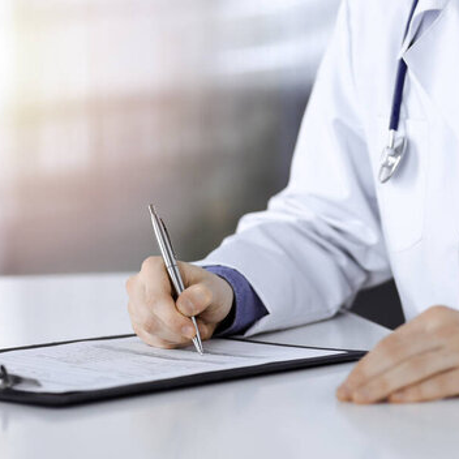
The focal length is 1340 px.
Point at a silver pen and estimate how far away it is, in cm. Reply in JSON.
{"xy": [172, 267], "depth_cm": 120.6}
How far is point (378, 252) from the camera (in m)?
1.535
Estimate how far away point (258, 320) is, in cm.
128.8
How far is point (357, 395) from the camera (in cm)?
97.3
